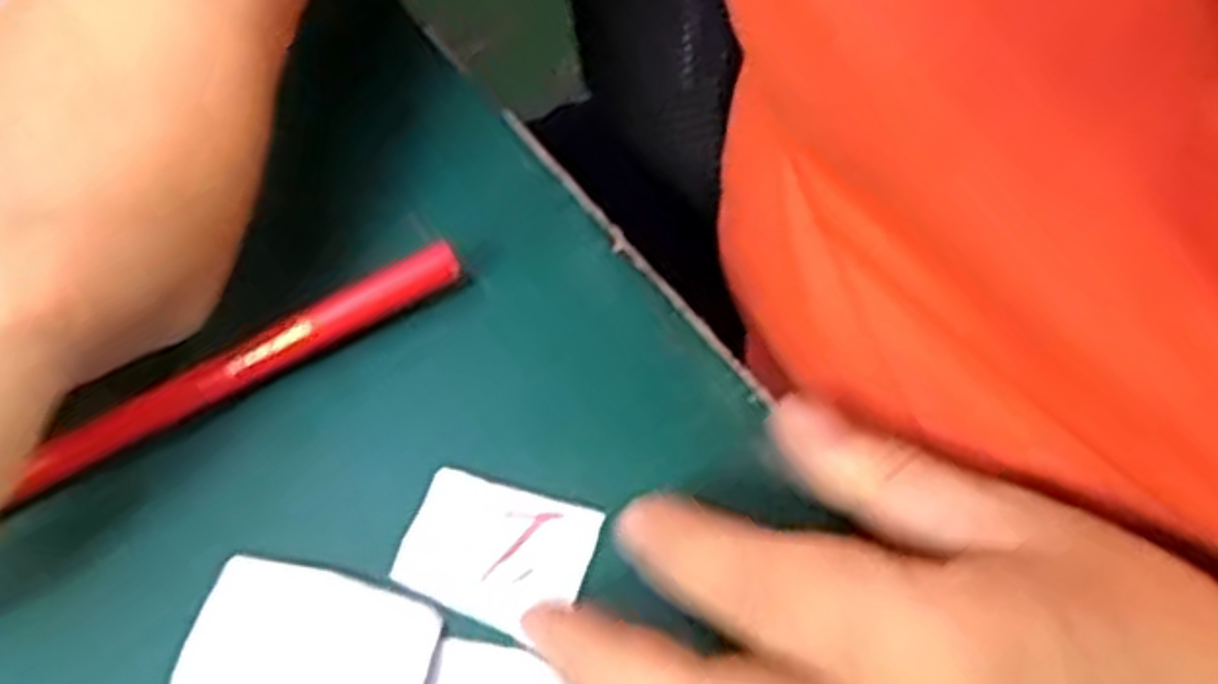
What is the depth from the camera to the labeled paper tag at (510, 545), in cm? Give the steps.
Opposite edges: (414, 515), (579, 592)
True size across the line of sight ≈ 4.1 cm
Size in pixels = √((579 - 414)² + (592 - 515)²) = 182 px
Focal length ≈ 1200 px
Depth = focal length × true size / size in pixels = 1200 × 4.1 / 182 = 27.0 cm
